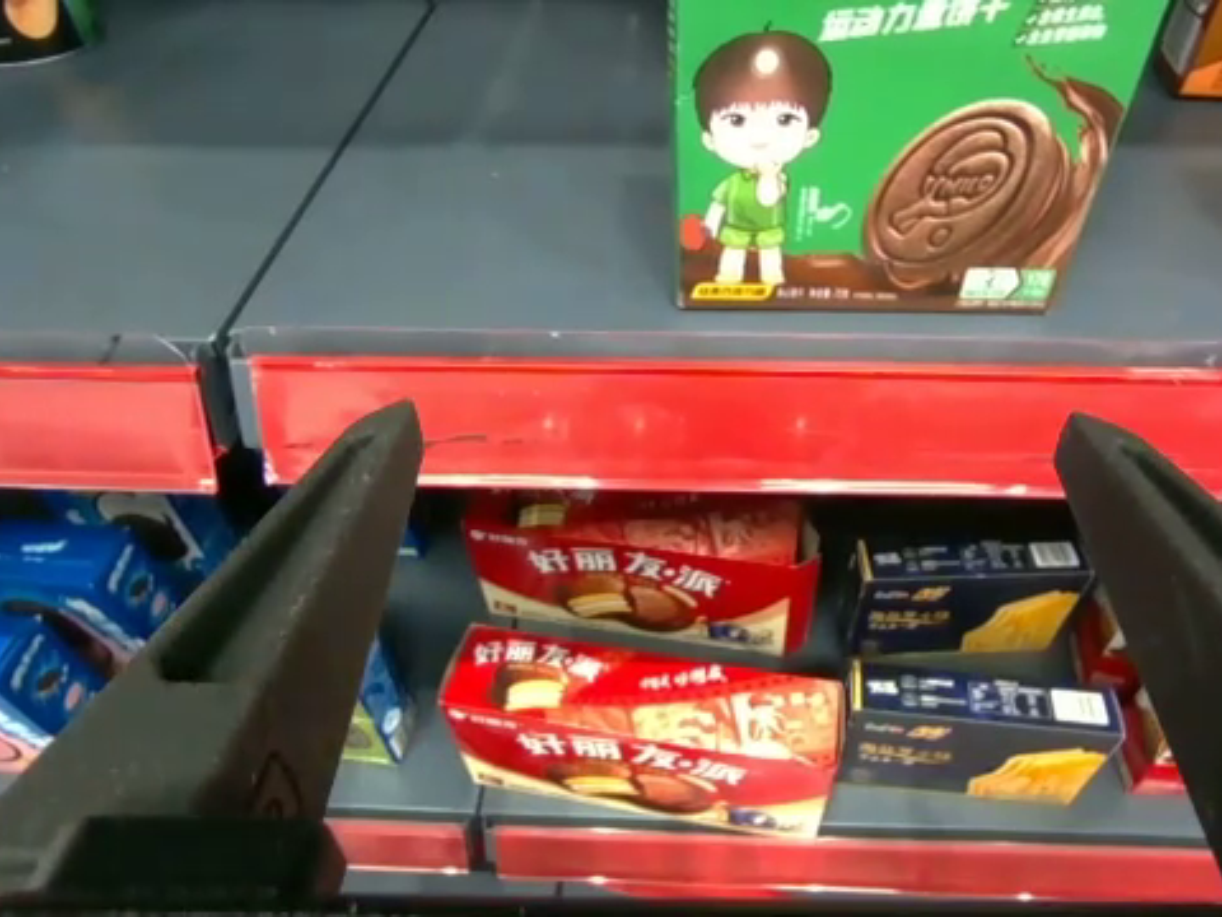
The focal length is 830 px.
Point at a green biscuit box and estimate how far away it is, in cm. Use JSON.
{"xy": [897, 128], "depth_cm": 20.7}
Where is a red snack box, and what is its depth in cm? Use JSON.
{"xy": [614, 727], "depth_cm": 47.7}
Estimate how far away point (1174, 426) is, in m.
0.24
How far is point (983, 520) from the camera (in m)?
0.58
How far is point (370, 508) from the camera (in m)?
0.10
